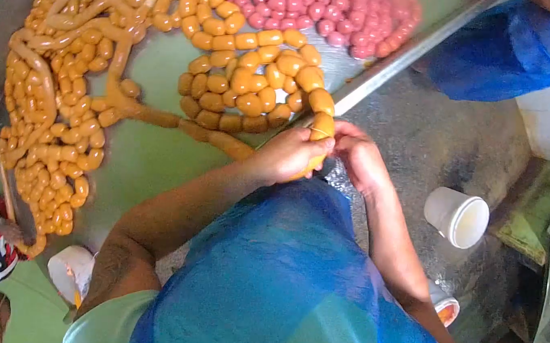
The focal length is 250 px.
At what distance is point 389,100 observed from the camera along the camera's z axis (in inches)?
50.23

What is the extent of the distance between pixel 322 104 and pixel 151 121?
0.370 m

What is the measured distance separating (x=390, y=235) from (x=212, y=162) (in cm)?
37.8

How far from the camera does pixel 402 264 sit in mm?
351

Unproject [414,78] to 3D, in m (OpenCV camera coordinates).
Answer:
(0.823, -0.549, 1.225)

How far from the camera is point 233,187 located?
1.064 feet

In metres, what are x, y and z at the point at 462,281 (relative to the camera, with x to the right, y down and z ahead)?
(1.633, 0.998, 1.568)

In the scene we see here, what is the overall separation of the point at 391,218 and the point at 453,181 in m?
1.487

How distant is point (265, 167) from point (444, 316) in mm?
1976

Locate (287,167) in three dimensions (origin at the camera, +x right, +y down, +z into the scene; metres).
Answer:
(0.016, -0.005, 0.318)

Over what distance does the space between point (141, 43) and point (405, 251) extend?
0.710 m

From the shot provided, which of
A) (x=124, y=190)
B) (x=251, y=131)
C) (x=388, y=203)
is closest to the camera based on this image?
(x=388, y=203)

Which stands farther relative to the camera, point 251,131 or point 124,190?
point 124,190

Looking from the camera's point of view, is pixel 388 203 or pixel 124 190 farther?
pixel 124 190

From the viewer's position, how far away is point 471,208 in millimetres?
1056

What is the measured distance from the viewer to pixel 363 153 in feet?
1.174

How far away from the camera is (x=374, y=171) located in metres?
0.360

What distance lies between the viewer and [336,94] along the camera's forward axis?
0.522 metres

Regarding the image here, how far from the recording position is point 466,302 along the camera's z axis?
5.250 feet

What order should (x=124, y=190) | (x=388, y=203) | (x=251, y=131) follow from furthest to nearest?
(x=124, y=190) → (x=251, y=131) → (x=388, y=203)

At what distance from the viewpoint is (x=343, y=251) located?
0.302 metres

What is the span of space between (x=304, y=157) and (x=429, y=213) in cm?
141.8
